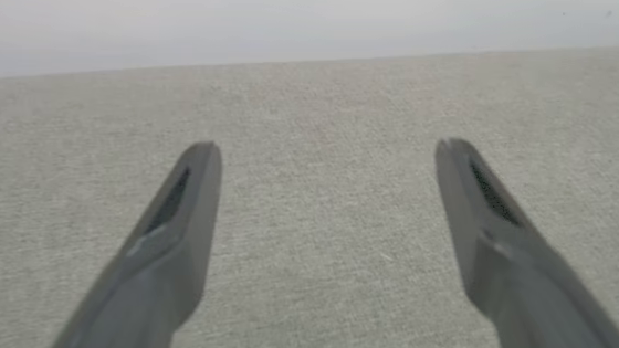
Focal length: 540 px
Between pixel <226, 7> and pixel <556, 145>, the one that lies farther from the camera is pixel <226, 7>.
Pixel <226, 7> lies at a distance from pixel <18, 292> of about 357 mm.
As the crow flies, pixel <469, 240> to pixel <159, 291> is 46 mm.
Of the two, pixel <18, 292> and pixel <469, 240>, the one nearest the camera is pixel <469, 240>.
